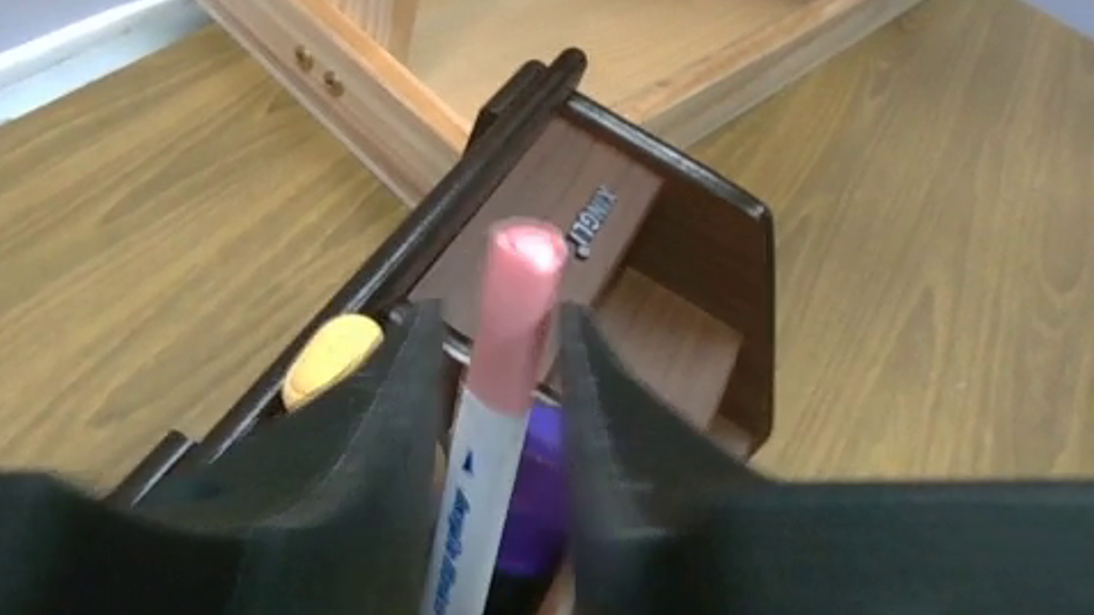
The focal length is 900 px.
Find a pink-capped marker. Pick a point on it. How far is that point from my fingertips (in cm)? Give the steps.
Where the fingertips would meet: pixel (501, 322), depth ≈ 14.9 cm
Pink-capped marker: pixel (521, 267), depth ≈ 13.8 cm
Ahead = object depth - fingertip depth = 13.8 - 14.9 = -1.1 cm
Right of the fingertips ≈ 0.4 cm
Down from the fingertips ≈ -1.0 cm
Straight-line distance = sqrt(ahead^2 + right^2 + down^2) = sqrt((-1.1)^2 + 0.4^2 + (-1.0)^2) = 1.5 cm
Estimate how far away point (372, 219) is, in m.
0.40
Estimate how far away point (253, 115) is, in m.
0.43
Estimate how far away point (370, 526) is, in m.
0.09
